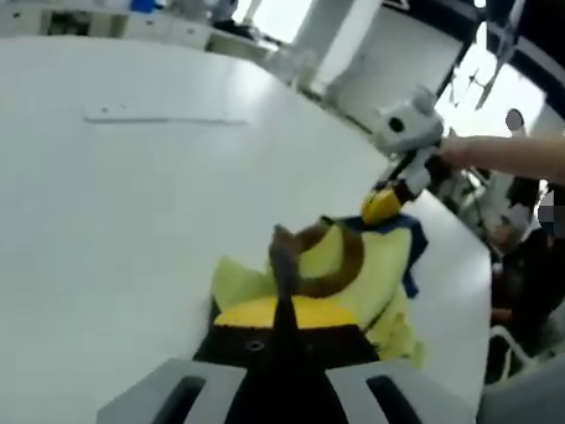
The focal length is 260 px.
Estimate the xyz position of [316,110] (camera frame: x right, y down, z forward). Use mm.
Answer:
(112, -328, 810)

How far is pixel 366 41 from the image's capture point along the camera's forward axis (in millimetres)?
3863

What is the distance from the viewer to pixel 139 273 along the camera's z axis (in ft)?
0.552

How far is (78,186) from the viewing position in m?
0.190

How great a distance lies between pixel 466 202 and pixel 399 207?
7.048ft

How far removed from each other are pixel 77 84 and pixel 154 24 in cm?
186.1

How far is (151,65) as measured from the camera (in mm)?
508

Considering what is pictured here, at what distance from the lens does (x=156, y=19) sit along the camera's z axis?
4.880ft

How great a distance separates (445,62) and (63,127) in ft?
15.753

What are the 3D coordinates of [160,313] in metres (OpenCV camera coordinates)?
(-0.082, 0.070, 0.155)

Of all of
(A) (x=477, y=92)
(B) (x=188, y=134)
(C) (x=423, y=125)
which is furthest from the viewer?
(A) (x=477, y=92)

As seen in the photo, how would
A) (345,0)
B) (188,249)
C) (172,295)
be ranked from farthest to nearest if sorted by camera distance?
1. (345,0)
2. (188,249)
3. (172,295)

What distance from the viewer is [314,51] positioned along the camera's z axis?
3.587m

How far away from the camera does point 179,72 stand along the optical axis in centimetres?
54.0

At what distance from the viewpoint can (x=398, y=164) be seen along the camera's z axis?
0.330 meters

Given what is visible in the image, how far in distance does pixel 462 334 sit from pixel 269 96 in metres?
0.708

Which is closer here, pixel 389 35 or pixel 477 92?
pixel 477 92

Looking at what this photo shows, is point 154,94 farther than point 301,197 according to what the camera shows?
Yes

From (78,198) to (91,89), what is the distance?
0.266 metres

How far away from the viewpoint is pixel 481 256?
510 millimetres

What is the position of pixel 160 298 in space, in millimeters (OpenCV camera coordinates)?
(-85, 62, 163)

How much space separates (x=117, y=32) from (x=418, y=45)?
4395mm

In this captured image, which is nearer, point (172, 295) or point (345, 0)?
point (172, 295)
